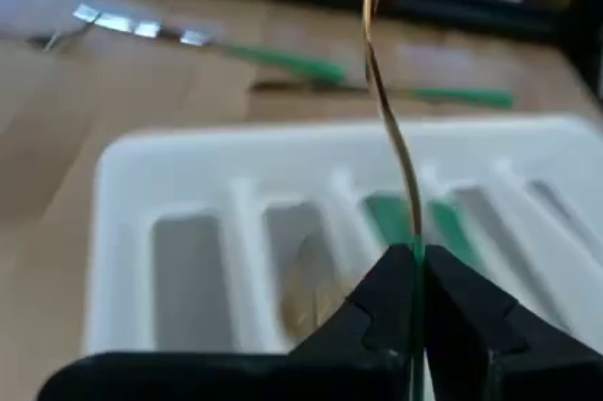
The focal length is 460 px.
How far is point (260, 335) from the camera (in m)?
0.211
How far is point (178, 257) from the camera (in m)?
0.235
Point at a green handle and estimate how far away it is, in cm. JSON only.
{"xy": [315, 69], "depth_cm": 38.9}
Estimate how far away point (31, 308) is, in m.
0.205
